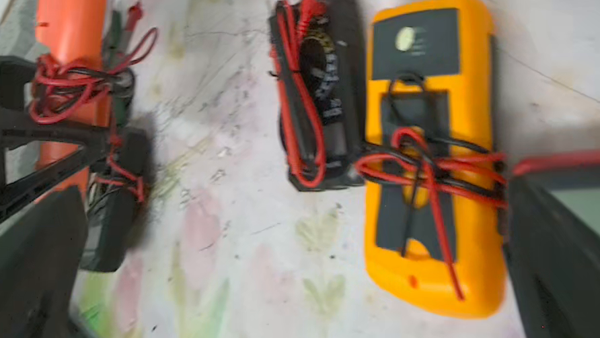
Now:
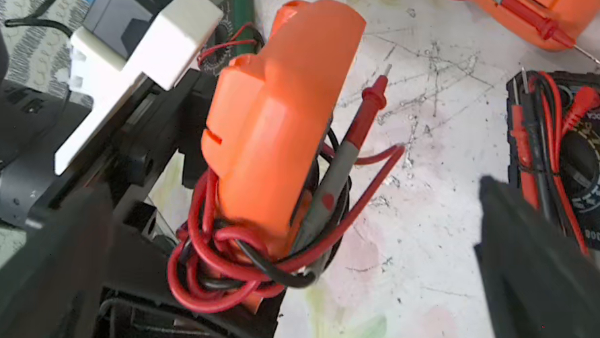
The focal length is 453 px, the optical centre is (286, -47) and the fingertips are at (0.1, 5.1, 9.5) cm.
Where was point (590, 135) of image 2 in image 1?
[322, 37]
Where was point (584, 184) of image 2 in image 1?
[319, 75]
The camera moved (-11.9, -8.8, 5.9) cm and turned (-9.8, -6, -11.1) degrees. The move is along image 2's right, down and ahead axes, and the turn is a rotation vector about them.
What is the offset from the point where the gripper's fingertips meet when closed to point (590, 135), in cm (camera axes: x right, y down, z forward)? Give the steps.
Same point in image 1: (322, 37)
Lens distortion: small
Corrected for the turn = (322, 37) rotated by (9.8, 6, 11.1) degrees = (360, -31)
Parallax in x = 360 - 590 = -230 px
Pixels from centre = 360 - 286 = 74 px
Depth = (focal length * move right - pixels from centre * move ahead) / parallax = (453 * (-11.9) - 74 * 5.9) / (-230) = (-5390.7 - 436.6) / (-230) = -5827.3 / (-230) = 25.3 cm
Right of the camera ~ 17.0 cm
Down from the camera ~ 9.5 cm
Offset = (right, down, depth) - fingertips = (17.0, 9.5, 25.3) - (0.1, 5.1, 9.5) = (16.9, 4.4, 15.8) cm
Between the fingers? no
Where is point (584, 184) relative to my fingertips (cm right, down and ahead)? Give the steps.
Same point in image 1: (319, 75)
Lens distortion: small
Corrected for the turn = (319, 75) rotated by (9.8, 6, 11.1) degrees = (349, 5)
Parallax in x = 349 - 584 = -235 px
Pixels from centre = 349 - 286 = 63 px
Depth = (focal length * move right - pixels from centre * move ahead) / parallax = (453 * (-11.9) - 63 * 5.9) / (-235) = (-5390.7 - 371.7) / (-235) = -5762.4 / (-235) = 24.5 cm
Right of the camera ~ 16.2 cm
Down from the camera ~ 11.7 cm
Offset = (right, down, depth) - fingertips = (16.2, 11.7, 24.5) - (0.1, 5.1, 9.5) = (16.1, 6.6, 15.0) cm
Between the fingers? no
